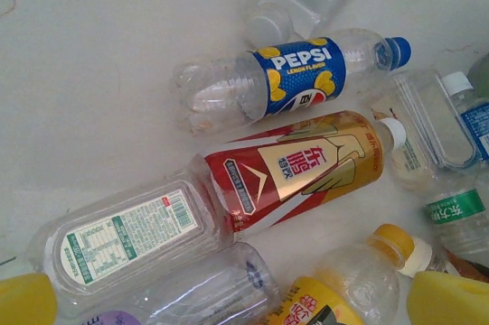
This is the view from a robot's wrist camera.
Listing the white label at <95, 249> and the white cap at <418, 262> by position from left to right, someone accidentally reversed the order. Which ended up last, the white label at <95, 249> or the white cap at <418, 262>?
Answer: the white label
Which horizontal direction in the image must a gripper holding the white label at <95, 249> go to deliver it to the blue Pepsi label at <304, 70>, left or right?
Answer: right
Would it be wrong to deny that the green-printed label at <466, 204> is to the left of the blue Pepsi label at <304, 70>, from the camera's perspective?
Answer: no
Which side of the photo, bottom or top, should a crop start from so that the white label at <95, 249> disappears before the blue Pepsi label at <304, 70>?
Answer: bottom
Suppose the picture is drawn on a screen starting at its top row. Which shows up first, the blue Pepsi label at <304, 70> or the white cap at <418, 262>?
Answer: the blue Pepsi label
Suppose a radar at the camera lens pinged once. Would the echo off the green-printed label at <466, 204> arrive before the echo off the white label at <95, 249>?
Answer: no
